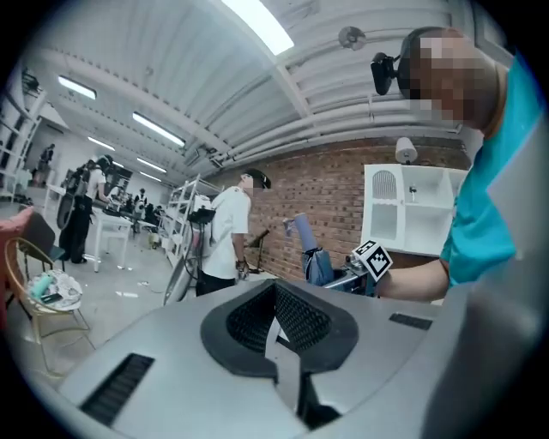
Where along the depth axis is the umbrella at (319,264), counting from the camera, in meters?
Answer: 0.27 m.
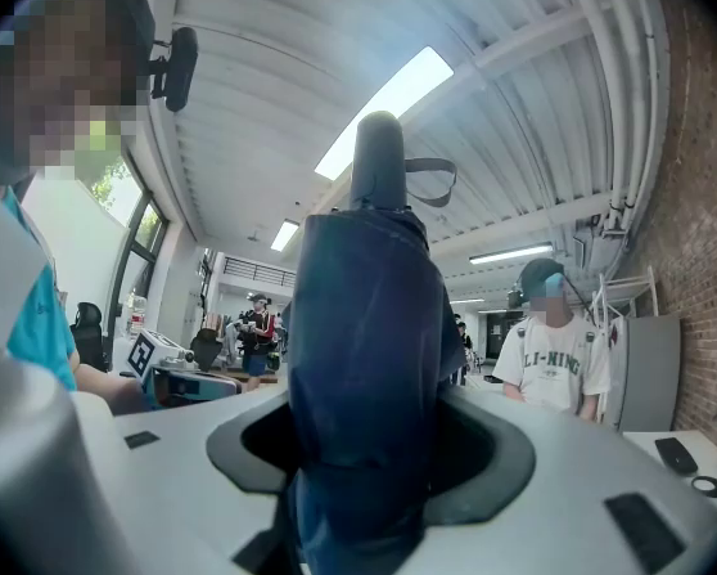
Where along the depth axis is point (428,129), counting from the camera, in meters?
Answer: 1.26 m.
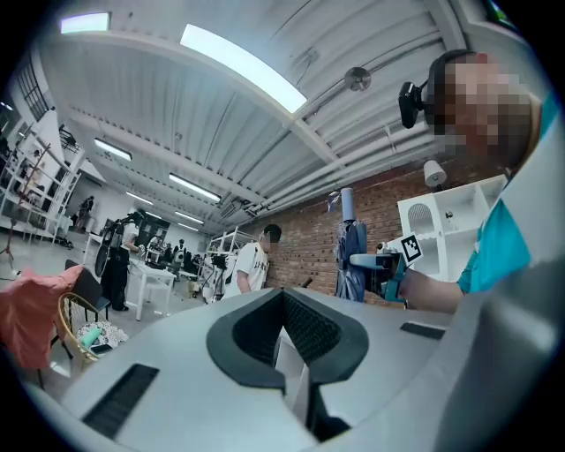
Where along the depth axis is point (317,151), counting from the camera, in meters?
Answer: 1.53 m.
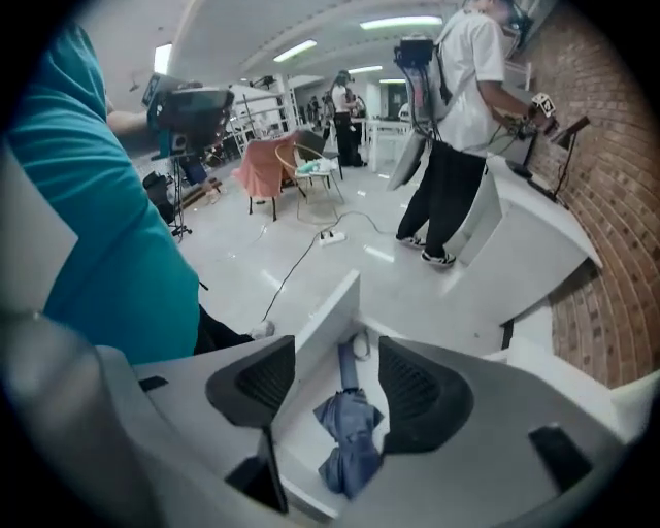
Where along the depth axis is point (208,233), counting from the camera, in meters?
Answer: 1.80 m.
